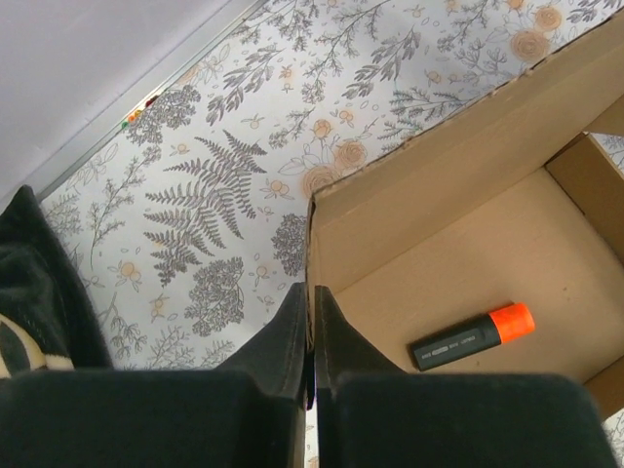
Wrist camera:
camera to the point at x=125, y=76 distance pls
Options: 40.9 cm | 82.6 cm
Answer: 40.9 cm
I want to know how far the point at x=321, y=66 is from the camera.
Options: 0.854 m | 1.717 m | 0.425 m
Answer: 0.425 m
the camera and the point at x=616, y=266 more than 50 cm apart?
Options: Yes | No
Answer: No
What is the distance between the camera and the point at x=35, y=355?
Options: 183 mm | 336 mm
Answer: 336 mm
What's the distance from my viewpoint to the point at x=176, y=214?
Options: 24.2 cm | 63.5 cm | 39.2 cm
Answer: 39.2 cm
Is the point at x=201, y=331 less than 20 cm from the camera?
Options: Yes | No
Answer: No
